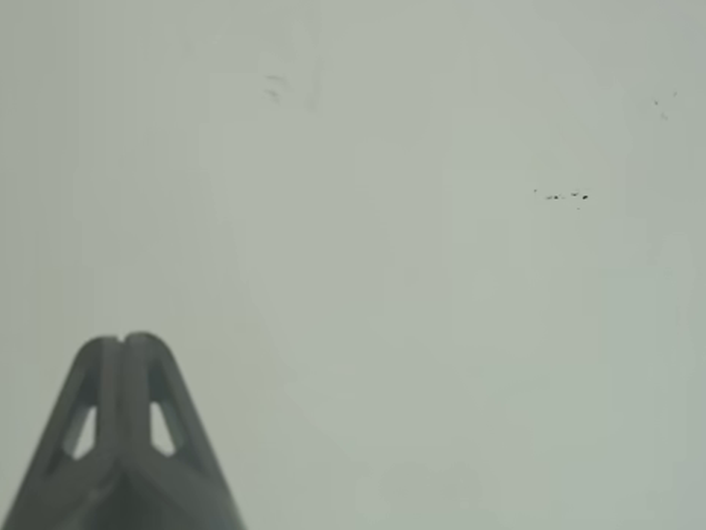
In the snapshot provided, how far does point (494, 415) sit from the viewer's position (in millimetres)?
700

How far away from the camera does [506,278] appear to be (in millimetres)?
644

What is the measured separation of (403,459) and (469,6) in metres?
0.389

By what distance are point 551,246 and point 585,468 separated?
22.9 cm

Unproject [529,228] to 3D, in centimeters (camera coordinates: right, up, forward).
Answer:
(13.1, 2.7, 63.1)

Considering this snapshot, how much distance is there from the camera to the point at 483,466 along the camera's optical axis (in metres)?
0.723

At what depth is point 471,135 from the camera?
0.591 metres

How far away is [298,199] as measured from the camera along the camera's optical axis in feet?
1.924

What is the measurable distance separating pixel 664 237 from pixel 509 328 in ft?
0.435

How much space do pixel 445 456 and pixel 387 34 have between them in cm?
37.9

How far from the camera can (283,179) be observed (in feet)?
1.897

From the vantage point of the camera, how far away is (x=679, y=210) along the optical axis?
0.643m

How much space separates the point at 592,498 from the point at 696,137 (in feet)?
1.119

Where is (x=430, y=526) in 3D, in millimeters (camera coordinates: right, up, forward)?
(73, -253, 745)

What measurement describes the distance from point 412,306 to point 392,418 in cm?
11.3

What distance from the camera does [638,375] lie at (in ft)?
2.302

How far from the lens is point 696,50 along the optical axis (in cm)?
59.1

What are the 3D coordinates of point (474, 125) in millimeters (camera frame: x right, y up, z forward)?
(84, 101, 587)
